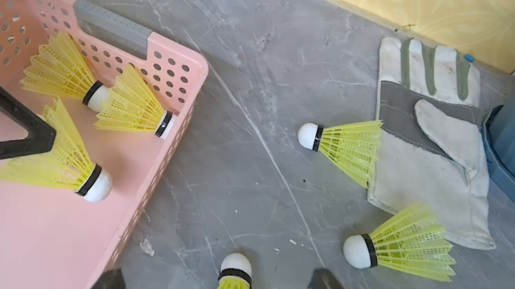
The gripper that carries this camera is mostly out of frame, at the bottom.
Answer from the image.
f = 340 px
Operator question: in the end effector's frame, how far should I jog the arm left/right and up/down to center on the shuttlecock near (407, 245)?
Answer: right 166 millimeters / down 151 millimeters
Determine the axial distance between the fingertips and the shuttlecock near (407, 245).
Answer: approx. 146 millimeters
